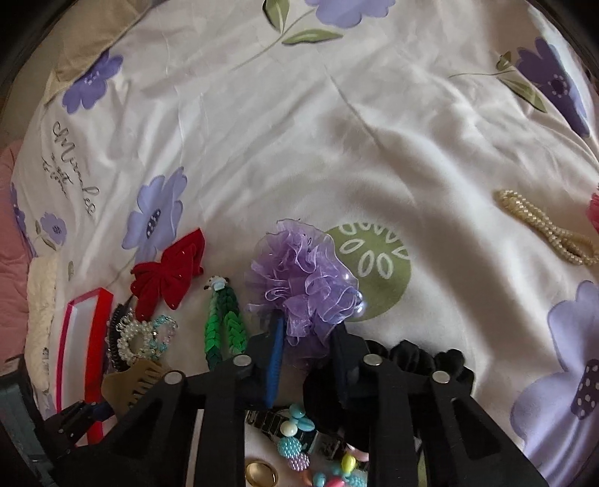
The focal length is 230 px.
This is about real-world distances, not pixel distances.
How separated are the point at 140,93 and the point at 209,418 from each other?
452 millimetres

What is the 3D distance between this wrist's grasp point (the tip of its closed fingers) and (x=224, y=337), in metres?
0.065

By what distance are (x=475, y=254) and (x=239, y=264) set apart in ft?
0.549

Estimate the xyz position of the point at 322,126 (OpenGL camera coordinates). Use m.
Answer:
(0.018, 0.138, -0.217)

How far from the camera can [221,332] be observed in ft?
0.491

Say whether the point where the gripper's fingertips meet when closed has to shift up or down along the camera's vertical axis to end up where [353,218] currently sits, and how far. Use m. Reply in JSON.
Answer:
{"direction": "up", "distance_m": 0.062}

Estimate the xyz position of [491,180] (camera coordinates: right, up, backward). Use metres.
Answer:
(0.150, 0.061, -0.133)

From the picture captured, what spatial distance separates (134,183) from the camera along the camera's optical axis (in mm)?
311

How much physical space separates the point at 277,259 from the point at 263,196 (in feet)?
0.304

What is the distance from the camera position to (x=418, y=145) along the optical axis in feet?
0.520

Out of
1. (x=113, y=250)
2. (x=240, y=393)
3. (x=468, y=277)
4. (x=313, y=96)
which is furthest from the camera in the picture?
(x=113, y=250)

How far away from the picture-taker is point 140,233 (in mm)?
288

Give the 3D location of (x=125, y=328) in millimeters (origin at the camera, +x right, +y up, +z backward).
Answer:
(-201, -81, -190)

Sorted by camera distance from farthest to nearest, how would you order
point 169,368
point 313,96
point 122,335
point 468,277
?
point 313,96 > point 122,335 > point 169,368 > point 468,277

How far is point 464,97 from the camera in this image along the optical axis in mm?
180

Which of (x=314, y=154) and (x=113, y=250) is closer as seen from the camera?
(x=314, y=154)

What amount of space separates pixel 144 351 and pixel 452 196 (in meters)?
0.286

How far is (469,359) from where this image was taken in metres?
0.094

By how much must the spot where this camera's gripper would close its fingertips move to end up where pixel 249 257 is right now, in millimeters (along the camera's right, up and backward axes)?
(-45, 35, -48)

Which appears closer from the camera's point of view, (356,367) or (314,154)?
(356,367)

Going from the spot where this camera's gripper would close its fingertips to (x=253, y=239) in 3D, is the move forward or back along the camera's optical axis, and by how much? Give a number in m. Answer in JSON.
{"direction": "forward", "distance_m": 0.055}

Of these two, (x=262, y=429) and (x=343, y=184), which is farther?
(x=343, y=184)

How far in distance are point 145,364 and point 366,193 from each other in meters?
0.231

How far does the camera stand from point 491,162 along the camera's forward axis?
0.138m

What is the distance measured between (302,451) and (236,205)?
20.7 cm

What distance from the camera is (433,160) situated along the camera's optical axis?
0.474ft

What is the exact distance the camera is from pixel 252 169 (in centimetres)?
22.2
